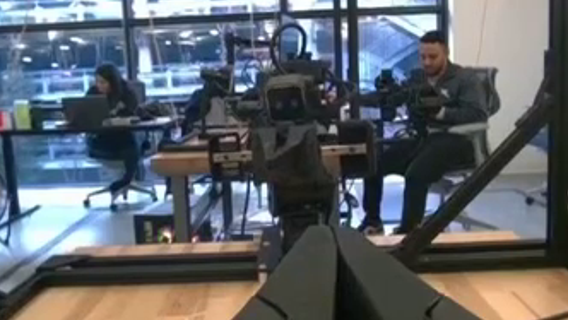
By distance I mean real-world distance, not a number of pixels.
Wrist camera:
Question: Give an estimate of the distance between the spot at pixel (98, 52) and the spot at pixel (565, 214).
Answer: 440.5 cm

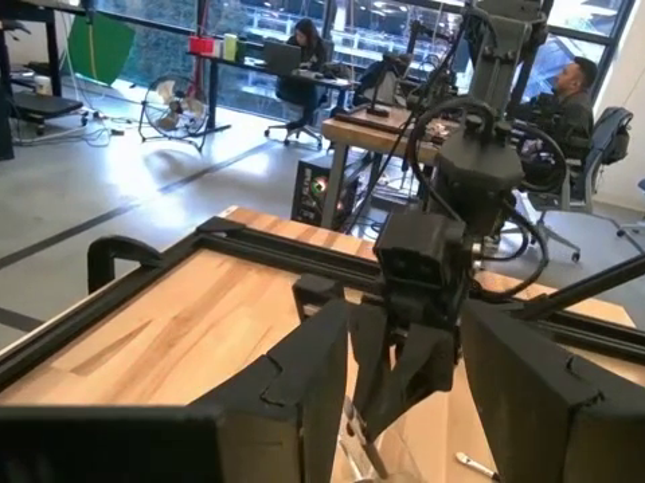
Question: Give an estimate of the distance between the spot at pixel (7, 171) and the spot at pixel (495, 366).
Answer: 370.1 cm

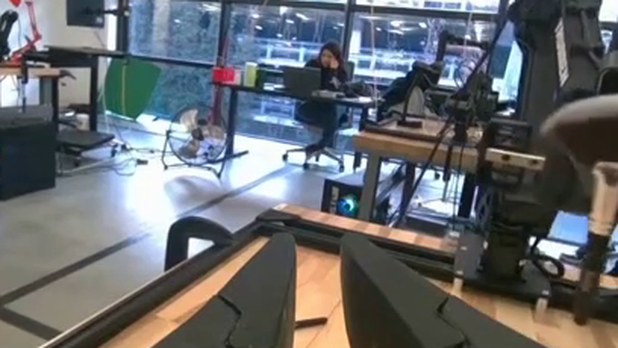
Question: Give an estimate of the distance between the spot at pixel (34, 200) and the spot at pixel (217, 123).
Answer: 188.0 cm

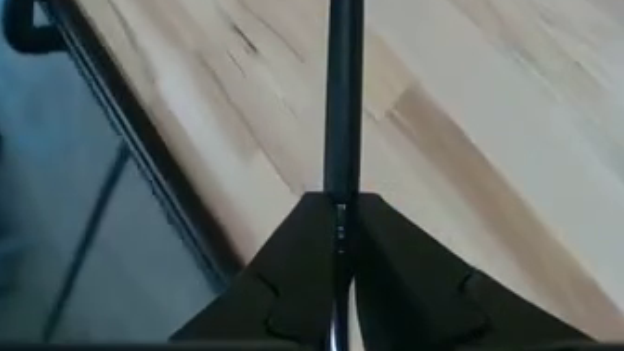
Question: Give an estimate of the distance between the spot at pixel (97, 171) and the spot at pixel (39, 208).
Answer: 81.3 cm

